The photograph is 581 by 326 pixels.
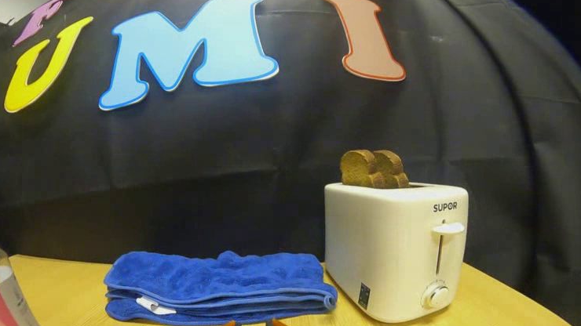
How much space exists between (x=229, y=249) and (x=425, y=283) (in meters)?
0.33

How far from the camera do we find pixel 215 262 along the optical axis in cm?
34.0

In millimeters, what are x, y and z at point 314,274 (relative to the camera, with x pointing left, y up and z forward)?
(-38, -174, 319)

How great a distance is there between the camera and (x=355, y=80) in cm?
47.1

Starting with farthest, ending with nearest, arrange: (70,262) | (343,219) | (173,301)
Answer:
(70,262) > (343,219) > (173,301)

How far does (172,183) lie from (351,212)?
0.980 ft

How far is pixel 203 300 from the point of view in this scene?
0.766ft

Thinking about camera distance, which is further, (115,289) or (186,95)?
(186,95)

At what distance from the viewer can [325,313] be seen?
245 millimetres

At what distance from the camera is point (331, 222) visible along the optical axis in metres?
0.37

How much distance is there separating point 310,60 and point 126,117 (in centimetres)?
36.6

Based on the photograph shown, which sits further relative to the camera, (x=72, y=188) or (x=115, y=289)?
(x=72, y=188)

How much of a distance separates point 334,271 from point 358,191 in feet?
0.51

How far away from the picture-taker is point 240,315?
0.23 meters

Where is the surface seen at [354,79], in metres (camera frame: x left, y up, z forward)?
(-0.131, 0.194, 0.471)

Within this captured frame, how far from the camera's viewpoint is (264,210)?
0.42 meters

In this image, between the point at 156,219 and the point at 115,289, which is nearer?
the point at 115,289

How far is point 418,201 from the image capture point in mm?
209

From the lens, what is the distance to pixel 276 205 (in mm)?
427

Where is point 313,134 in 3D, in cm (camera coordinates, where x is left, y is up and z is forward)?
(-4.2, 5.9, 44.6)

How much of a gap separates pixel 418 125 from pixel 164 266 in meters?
0.56

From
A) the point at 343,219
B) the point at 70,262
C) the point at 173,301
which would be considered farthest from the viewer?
the point at 70,262

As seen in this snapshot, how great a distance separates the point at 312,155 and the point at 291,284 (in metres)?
0.25
